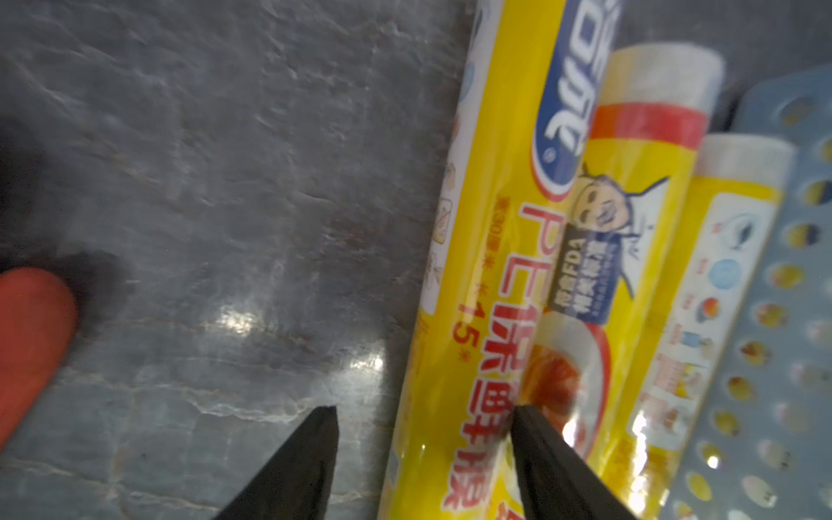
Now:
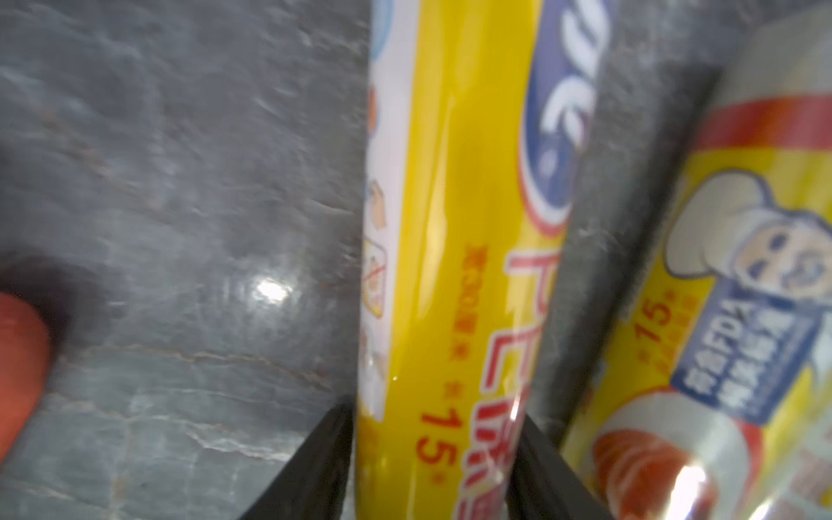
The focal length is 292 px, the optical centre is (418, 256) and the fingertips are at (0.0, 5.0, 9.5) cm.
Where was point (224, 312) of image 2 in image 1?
[225, 286]
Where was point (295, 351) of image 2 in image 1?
[285, 318]
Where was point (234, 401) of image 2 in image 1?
[231, 367]
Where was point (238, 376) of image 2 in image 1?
[234, 343]
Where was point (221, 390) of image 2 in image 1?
[219, 357]
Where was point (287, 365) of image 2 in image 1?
[278, 331]
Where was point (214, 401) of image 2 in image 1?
[213, 368]
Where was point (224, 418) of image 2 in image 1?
[221, 383]
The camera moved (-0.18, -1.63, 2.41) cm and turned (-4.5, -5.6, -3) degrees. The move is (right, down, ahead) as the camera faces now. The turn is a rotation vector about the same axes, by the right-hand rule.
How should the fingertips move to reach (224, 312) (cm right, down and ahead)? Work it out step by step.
Match in image 1: (225, 286)
Lens distortion: small
Without the rotation = (225, 286) rotated by (4.5, 5.6, 3) degrees = (264, 253)
Parallax in y = 253 - 312 = -59 px
Pixels from centre = 253 - 256 = -3 px
Depth = (focal length * move down - pixels from centre * move ahead) / parallax = (292 * (-1.63) - (-3) * 2.41) / (-59) = (-475.96 - (-7.23)) / (-59) = -468.73 / (-59) = 7.9 cm
Right of the camera = (x - centre x) * depth / focal length = (224 - 418) * 7.9 / 292 = -5.2 cm
Down from the camera = (y - centre y) * depth / focal length = (312 - 256) * 7.9 / 292 = 1.5 cm
Offset = (right, down, depth) - fingertips = (-5.2, 1.5, 7.9) - (0.0, 5.0, 9.5) = (-5.2, -3.5, -1.6) cm
Between the fingers? no
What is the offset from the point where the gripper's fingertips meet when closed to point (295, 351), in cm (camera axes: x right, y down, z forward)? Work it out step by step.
Match in image 1: (285, 318)
Lens distortion: small
Without the rotation = (285, 318) rotated by (4.5, 5.6, 3) degrees = (317, 287)
Parallax in y = 287 - 351 = -64 px
Pixels from centre = 287 - 256 = 31 px
Depth = (focal length * move down - pixels from centre * move ahead) / parallax = (292 * (-1.63) - 31 * 2.41) / (-64) = (-475.96 - 74.71) / (-64) = -550.67 / (-64) = 8.6 cm
Right of the camera ≈ -3.6 cm
Down from the camera ≈ 2.6 cm
Offset = (right, down, depth) - fingertips = (-3.6, 2.6, 8.6) - (0.0, 5.0, 9.5) = (-3.6, -2.4, -0.9) cm
Between the fingers? no
